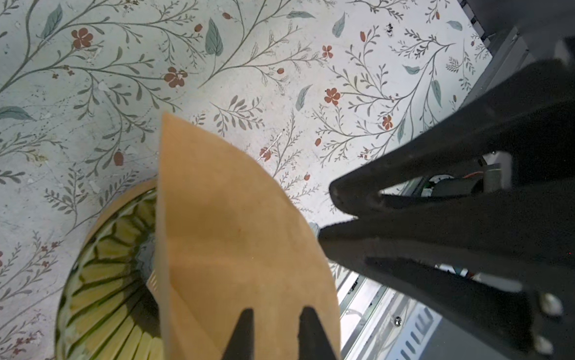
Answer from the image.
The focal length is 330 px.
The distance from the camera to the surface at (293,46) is 33 centimeters.
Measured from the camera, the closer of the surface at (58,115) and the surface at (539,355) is the surface at (539,355).
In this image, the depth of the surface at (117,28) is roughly 26 centimeters.
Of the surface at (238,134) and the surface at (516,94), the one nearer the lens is the surface at (516,94).
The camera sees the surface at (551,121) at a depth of 9 centimeters.
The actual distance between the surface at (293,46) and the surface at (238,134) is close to 11 centimeters.
